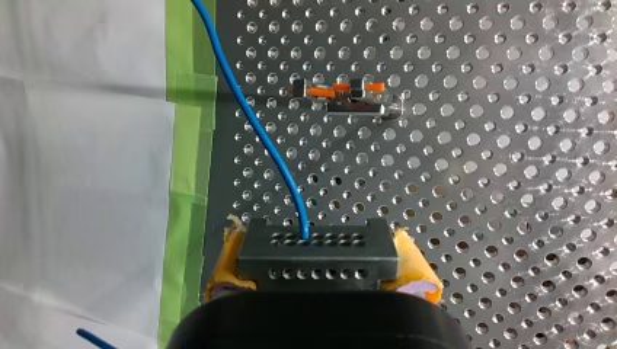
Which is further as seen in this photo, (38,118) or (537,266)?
(38,118)

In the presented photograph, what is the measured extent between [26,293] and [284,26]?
44.4cm

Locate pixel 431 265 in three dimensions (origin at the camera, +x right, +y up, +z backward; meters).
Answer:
(0.095, -0.062, -0.344)

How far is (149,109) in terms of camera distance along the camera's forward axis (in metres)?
0.408

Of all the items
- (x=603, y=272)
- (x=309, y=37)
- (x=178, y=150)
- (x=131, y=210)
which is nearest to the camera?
(x=603, y=272)

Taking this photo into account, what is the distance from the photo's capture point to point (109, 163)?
0.439 metres

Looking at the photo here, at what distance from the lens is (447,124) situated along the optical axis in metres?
0.322

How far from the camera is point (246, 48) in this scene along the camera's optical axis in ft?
1.202

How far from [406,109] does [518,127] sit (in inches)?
3.08

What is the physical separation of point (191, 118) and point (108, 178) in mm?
121

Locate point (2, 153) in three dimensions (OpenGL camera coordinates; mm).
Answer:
(-348, 38, -495)

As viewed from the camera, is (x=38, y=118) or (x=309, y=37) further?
(x=38, y=118)

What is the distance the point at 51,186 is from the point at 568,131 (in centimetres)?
49.1

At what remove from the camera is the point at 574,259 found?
1.005 feet

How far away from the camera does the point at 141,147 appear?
419 millimetres

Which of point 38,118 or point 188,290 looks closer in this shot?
point 188,290

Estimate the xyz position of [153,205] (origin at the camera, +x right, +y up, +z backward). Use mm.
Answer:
(-151, -18, -422)

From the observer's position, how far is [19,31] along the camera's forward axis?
456mm

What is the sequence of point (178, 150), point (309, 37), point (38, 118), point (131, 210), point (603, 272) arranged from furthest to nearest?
point (38, 118)
point (131, 210)
point (178, 150)
point (309, 37)
point (603, 272)

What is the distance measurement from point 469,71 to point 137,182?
31.4 centimetres

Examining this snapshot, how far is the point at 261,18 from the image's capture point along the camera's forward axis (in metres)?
0.359

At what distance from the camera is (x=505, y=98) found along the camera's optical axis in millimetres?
307

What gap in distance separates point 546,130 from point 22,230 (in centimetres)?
54.6
